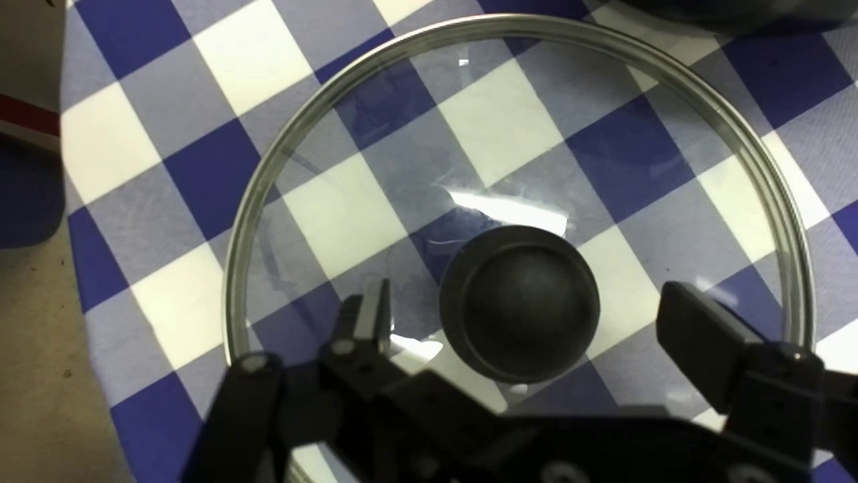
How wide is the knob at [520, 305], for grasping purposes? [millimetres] It measures about 57 mm.
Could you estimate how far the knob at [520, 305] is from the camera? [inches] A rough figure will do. 6 in or so.
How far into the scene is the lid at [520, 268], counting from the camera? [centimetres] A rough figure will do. Somewhere near 17 cm.
